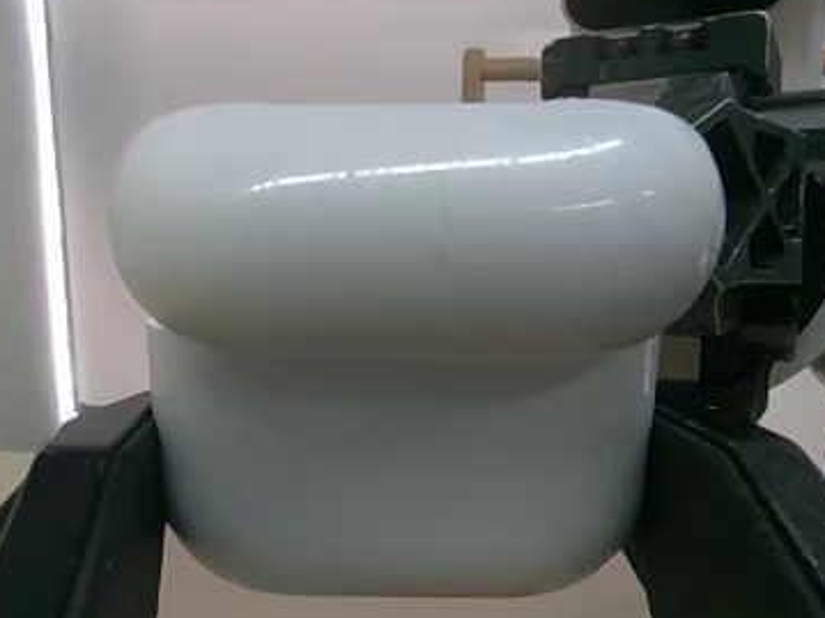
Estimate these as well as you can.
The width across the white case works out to 4.8 cm.
